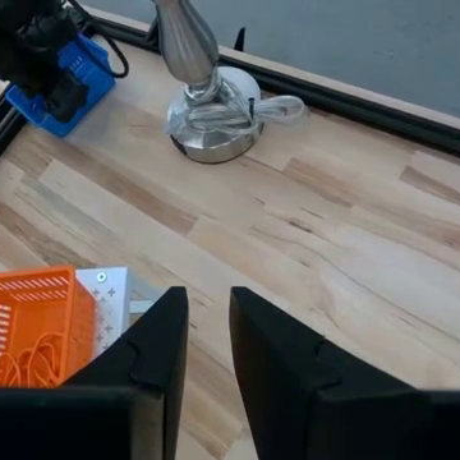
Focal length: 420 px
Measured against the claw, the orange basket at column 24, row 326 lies left.
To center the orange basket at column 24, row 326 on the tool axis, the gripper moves 5.8 inches to the left and 6.5 inches down.
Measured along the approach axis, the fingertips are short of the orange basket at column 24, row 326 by 9.3 inches.
